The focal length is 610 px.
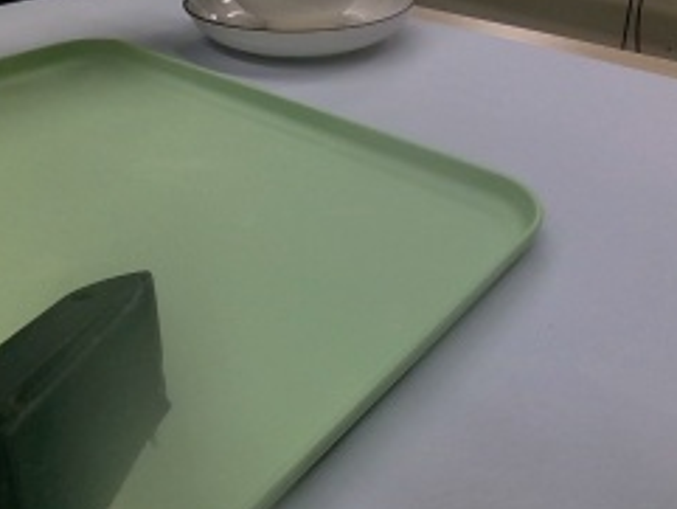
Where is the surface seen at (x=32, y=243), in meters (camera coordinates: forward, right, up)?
(0.271, -0.130, 0.005)

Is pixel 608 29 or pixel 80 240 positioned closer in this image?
pixel 80 240

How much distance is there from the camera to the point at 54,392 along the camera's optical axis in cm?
6.5

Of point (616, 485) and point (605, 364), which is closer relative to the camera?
point (616, 485)

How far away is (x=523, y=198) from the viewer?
26.8cm

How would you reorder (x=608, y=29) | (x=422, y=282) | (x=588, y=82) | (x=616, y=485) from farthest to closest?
(x=608, y=29) → (x=588, y=82) → (x=422, y=282) → (x=616, y=485)

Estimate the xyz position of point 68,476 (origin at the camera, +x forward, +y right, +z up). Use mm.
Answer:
(68, -29, -24)

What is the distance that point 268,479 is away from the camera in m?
0.17

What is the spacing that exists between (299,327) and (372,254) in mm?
50

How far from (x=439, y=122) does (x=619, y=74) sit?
0.15 m

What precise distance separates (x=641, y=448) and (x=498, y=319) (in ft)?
0.22

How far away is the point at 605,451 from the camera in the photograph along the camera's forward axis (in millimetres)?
178

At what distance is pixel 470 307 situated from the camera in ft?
0.76

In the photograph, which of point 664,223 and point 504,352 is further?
point 664,223

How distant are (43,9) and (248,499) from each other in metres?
0.55

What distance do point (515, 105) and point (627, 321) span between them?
197 mm

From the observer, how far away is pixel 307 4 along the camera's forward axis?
0.45 m

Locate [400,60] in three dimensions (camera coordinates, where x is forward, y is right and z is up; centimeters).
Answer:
(44.5, 4.6, 14.2)

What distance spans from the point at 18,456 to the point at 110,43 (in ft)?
1.46

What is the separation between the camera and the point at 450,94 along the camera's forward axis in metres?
0.39

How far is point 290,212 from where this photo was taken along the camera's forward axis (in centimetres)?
28.2

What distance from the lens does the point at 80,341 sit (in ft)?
0.23

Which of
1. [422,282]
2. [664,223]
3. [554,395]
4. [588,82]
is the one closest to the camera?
[554,395]
